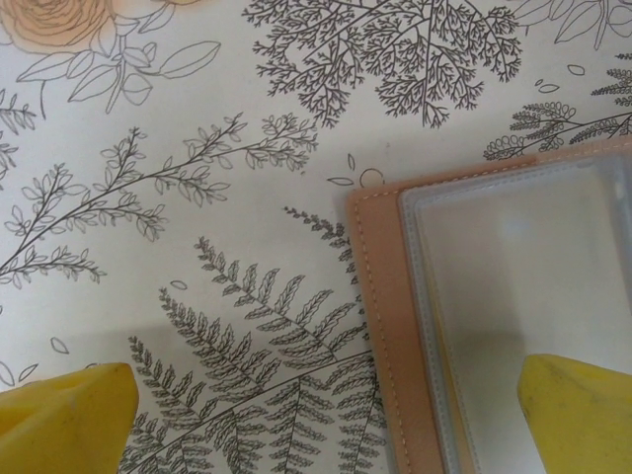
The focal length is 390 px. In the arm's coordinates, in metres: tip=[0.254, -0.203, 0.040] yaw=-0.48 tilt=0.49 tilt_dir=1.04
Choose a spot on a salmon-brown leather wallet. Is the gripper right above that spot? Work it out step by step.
Salmon-brown leather wallet: pixel (378, 241)
Going straight down, the gripper lands at: (324, 351)
Offset right in the image ≈ 0.016 m
Offset up in the image ≈ 0.033 m
Image right, in the arm's axes = (cos(yaw), sin(yaw)) = (cos(-0.48), sin(-0.48)) = (0.887, -0.462)
Image up, in the arm's axes = (-sin(yaw), cos(yaw)) = (0.462, 0.887)
Move = offset right × image right + offset up × image up = 0.016 × (0.887, -0.462) + 0.033 × (0.462, 0.887) = (0.029, 0.022) m
Goal = tip + move = (0.254, -0.203) + (0.029, 0.022) = (0.283, -0.181) m
Length of the move = √(0.029² + 0.022²) = 0.036 m
Lined up (within 0.02 m)? 0.036 ≥ 0.02, so no
